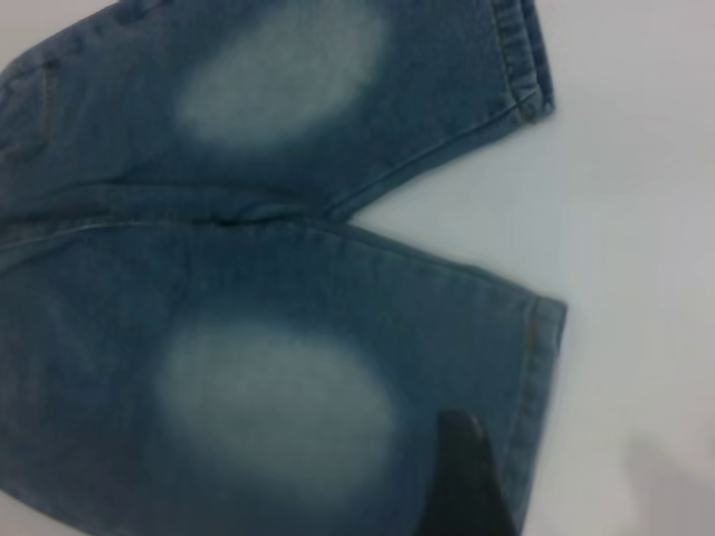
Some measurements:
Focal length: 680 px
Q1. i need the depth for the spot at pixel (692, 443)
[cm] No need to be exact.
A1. 35cm.

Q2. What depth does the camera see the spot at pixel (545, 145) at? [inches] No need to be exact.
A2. 16in.

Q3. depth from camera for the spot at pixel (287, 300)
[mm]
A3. 442mm.

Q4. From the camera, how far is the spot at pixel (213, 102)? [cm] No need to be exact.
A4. 52cm.

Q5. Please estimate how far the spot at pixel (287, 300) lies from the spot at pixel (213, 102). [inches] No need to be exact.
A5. 7in.

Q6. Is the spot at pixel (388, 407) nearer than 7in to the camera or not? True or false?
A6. False.

